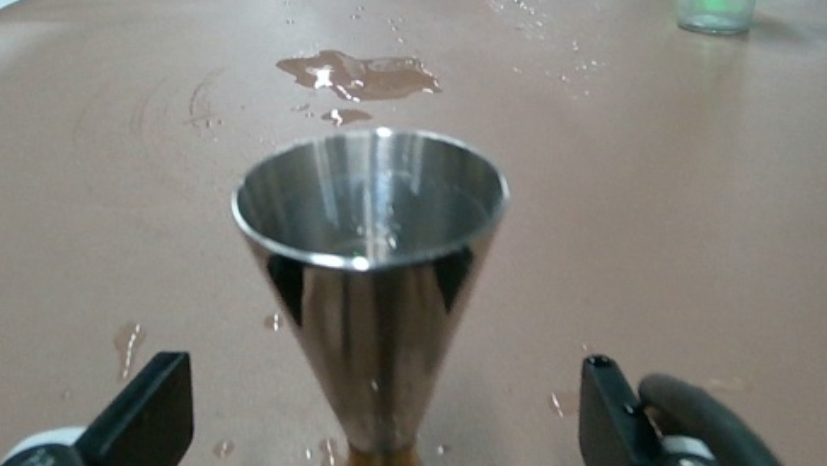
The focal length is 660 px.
Could you estimate how far the jigger seen at (x=367, y=226) is from the fingertips of the gripper, in mm? No need to be exact. Number only. Answer: 54
